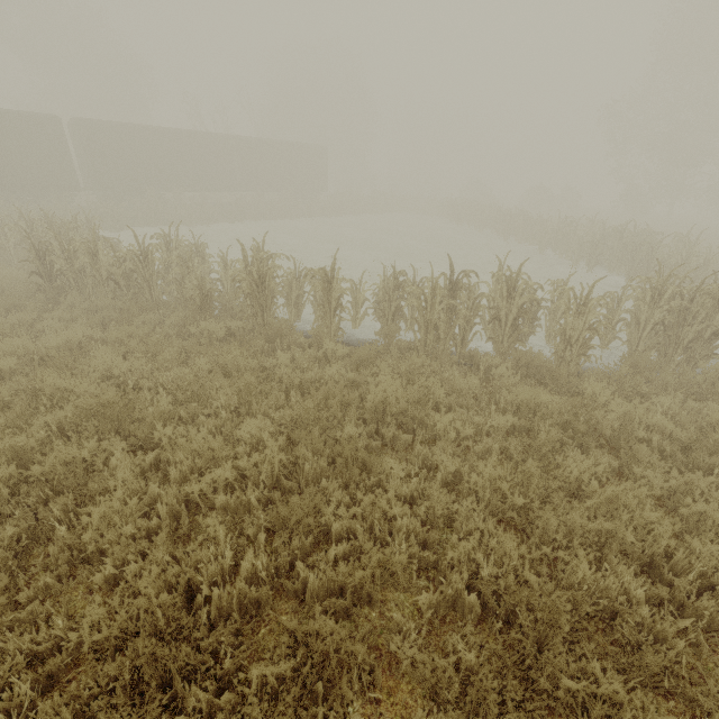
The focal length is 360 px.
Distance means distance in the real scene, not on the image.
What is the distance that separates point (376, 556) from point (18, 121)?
27426 mm

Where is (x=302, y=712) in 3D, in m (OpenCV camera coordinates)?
(-0.36, 2.24, 2.28)

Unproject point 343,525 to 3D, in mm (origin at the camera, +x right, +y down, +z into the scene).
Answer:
(-158, 1610, 3492)

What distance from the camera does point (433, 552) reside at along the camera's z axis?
3.53 m

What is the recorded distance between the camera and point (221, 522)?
12.0 feet

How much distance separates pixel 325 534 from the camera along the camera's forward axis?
365cm

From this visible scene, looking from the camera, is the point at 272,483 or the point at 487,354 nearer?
the point at 272,483

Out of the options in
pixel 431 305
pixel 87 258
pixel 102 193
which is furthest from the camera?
pixel 102 193

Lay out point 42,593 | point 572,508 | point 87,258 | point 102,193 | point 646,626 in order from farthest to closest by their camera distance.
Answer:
point 102,193
point 87,258
point 572,508
point 42,593
point 646,626

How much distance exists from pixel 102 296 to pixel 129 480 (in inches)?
249

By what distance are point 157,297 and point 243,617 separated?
24.7 feet

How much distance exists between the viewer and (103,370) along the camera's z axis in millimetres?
5719

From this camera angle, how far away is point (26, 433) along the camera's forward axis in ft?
13.8

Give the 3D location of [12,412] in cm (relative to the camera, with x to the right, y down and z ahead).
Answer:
(-406, 63, 421)

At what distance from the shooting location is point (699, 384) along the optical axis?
6.36 m

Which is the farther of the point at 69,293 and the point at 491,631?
the point at 69,293

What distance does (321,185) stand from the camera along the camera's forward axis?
1312 inches

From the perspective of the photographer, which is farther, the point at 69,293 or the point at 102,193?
the point at 102,193

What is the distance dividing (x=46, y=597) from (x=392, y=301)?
263 inches

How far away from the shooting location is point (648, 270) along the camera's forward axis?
41.2 ft

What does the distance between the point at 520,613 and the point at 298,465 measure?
2.51 meters

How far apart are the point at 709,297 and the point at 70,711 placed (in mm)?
9454
